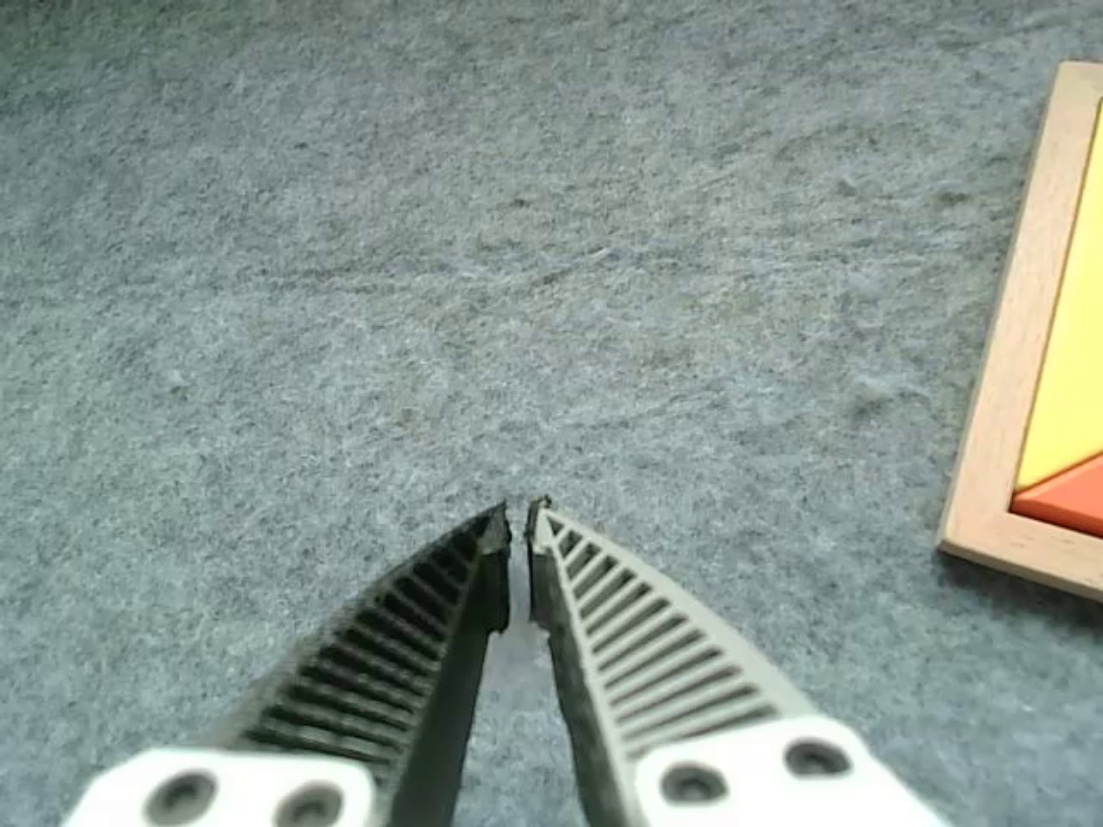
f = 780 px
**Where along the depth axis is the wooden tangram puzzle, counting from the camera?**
Roughly 0.148 meters

